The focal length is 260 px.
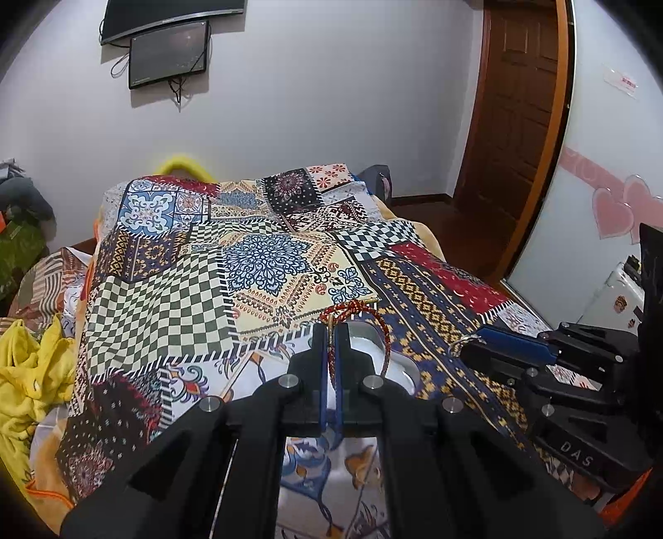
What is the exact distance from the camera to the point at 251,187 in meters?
0.709

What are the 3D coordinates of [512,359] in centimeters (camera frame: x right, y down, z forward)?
(9.7, 5.0, 10.6)

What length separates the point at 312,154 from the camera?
1383 millimetres

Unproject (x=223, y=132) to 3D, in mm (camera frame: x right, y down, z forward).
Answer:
(-556, -685, 1086)

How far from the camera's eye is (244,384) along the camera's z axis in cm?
21.2

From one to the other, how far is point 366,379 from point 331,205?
0.633 m

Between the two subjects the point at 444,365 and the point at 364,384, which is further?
the point at 444,365

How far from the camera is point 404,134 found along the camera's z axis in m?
1.547

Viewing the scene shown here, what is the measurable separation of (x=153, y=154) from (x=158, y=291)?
1122mm

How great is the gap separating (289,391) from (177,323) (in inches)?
9.43

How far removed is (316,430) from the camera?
0.068 meters

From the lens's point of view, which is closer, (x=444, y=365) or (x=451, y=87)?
(x=444, y=365)

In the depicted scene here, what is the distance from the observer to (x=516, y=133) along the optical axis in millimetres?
1244

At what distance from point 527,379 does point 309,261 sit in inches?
11.15

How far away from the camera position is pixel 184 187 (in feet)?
1.842

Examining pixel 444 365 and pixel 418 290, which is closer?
pixel 444 365

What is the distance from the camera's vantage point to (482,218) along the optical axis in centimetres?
175.5
